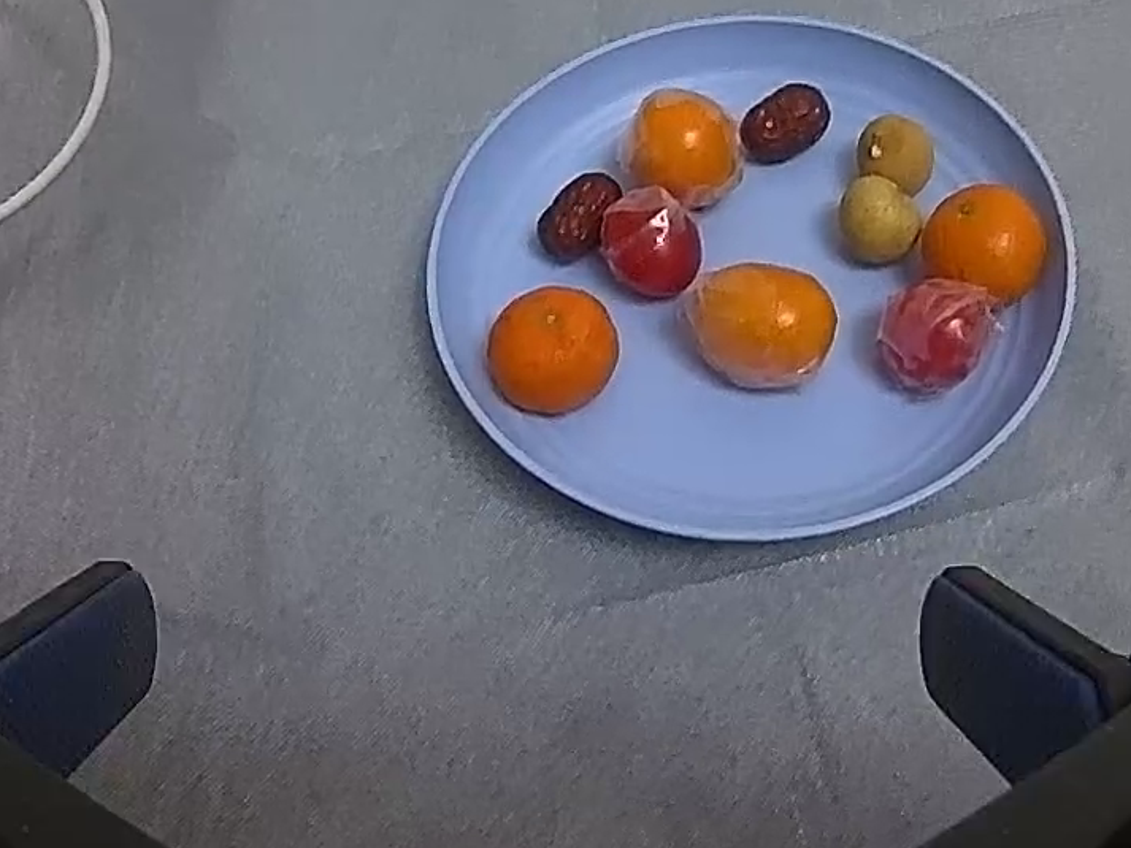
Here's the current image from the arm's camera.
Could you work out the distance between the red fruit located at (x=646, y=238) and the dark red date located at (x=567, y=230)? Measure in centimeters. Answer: 2.9
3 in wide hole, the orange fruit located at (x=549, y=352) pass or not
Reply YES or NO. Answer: YES
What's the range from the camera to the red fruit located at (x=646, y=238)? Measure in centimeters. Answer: 35.4
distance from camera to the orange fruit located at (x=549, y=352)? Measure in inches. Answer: 13.2
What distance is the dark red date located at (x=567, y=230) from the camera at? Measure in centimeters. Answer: 37.1
